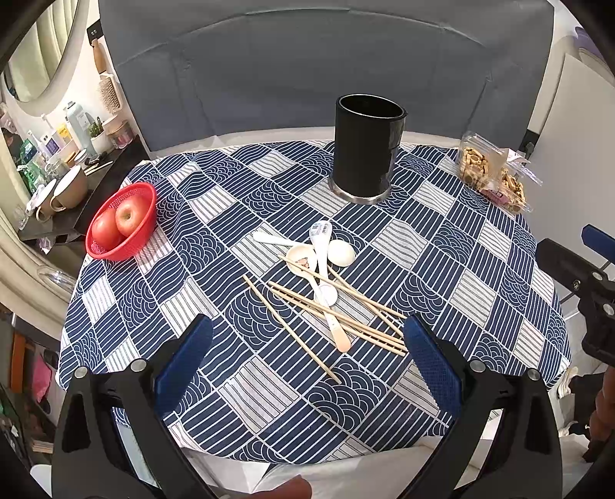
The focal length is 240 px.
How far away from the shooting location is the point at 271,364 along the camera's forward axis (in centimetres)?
25.8

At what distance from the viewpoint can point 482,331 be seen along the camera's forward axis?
26.0 cm

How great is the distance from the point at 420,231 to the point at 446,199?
0.117 meters

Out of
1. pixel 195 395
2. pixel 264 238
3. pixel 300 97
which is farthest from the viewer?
pixel 300 97

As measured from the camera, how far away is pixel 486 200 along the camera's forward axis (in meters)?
0.405

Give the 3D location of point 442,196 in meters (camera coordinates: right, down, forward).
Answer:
(0.270, -0.107, 0.409)

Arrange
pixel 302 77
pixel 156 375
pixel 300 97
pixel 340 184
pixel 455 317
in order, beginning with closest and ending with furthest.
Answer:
pixel 156 375 → pixel 455 317 → pixel 340 184 → pixel 302 77 → pixel 300 97

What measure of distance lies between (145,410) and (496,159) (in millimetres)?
688

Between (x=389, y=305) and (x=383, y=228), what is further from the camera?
(x=383, y=228)

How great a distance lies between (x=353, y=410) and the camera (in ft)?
0.733

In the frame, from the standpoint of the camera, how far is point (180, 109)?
471 mm

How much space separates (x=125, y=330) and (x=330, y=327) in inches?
12.32

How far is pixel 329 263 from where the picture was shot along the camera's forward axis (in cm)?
33.3

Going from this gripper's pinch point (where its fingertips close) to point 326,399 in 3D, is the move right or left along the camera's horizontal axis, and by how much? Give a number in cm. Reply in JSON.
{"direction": "right", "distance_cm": 2.2}

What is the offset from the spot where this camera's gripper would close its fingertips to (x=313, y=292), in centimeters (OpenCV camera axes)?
(0.8, 2.1, 17.9)

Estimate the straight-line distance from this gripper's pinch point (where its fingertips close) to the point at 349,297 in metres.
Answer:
0.185

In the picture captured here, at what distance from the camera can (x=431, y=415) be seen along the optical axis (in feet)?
0.681

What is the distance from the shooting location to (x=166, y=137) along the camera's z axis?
21.11 inches

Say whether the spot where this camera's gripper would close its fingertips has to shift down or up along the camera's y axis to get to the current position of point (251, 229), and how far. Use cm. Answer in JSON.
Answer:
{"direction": "up", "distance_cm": 6.7}

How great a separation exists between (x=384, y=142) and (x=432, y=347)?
0.972 feet

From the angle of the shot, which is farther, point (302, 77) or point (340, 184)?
point (302, 77)

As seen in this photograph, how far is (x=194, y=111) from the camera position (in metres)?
0.482

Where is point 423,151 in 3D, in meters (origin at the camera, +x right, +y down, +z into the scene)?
(0.281, -0.239, 0.489)

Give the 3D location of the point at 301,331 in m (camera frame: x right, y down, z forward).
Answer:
(-0.007, 0.101, 0.281)

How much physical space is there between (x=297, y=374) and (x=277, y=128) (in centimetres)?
54.5

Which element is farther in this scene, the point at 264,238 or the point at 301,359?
the point at 264,238

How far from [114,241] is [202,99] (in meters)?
0.389
